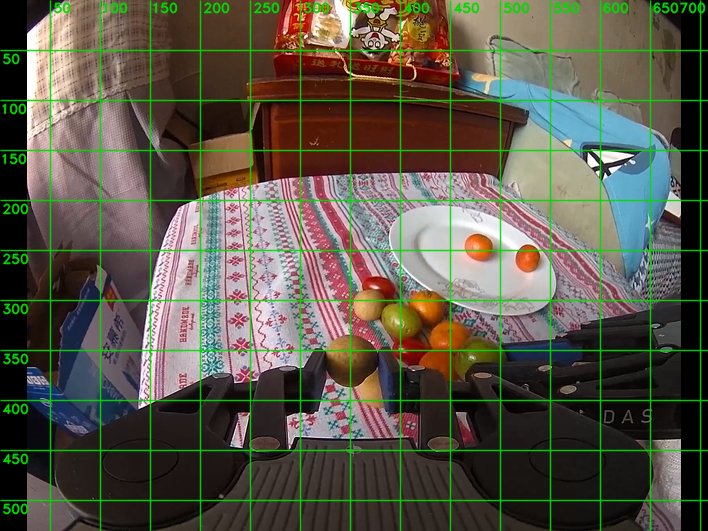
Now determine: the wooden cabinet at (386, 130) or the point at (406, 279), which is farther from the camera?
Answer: wooden cabinet at (386, 130)
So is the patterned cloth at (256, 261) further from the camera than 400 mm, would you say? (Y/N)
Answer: N
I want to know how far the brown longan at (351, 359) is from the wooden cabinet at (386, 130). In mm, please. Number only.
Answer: 395
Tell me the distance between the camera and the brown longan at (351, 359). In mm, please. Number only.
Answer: 147
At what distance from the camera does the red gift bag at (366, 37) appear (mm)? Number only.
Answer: 462
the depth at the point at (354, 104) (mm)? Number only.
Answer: 389
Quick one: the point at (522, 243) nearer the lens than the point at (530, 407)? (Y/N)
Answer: N
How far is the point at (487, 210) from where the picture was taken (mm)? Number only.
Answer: 444
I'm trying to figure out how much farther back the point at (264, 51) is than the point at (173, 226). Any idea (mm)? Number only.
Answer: 248
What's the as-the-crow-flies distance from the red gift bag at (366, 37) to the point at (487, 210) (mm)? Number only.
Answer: 417
